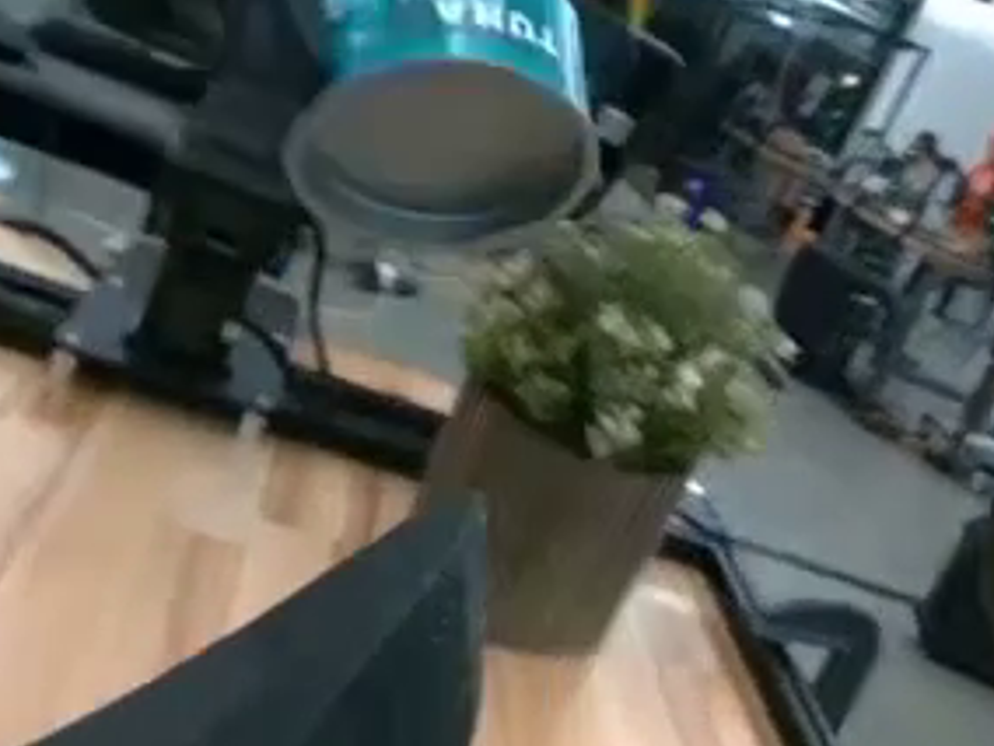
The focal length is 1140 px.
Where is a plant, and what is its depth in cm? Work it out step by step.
Position in the image: (628, 344)
Endpoints: (589, 453), (667, 220)
Size in the image = sqrt((667 - 589)**2 + (453 - 220)**2) = 246 px
Physical size ~ 11.6 cm
Distance = focal length * physical size / size in the image = 1140 * 11.6 / 246 = 53.8 cm
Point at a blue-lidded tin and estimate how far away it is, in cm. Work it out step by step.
Position in the image: (439, 152)
Endpoints: (323, 92), (586, 92)
Size in the image = 586 - 323 = 263 px
Physical size ~ 5.2 cm
Distance = focal length * physical size / size in the image = 1140 * 5.2 / 263 = 22.5 cm
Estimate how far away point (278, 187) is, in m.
0.612
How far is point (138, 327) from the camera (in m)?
0.642
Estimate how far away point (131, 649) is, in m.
0.450
